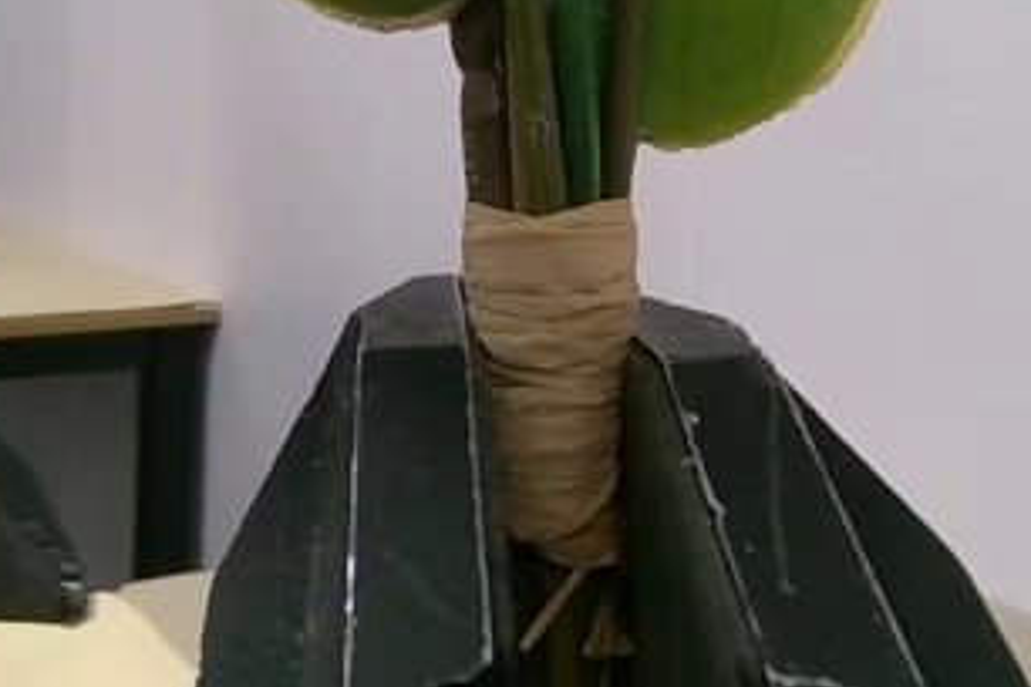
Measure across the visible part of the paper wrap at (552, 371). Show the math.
Physical size ~ 2.2 cm
Endpoints: (549, 218), (557, 565)
Apparent size = sqrt((557 - 549)**2 + (565 - 218)**2) = 347 px
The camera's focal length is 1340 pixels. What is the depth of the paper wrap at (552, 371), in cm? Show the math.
Depth = focal length * physical size / apparent size = 1340 * 2.2 / 347 = 8.5 cm
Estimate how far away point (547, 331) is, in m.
0.082
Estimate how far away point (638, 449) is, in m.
0.078
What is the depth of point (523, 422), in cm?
8.2
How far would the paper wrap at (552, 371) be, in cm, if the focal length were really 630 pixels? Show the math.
Depth = focal length * physical size / apparent size = 630 * 2.2 / 347 = 4.0 cm
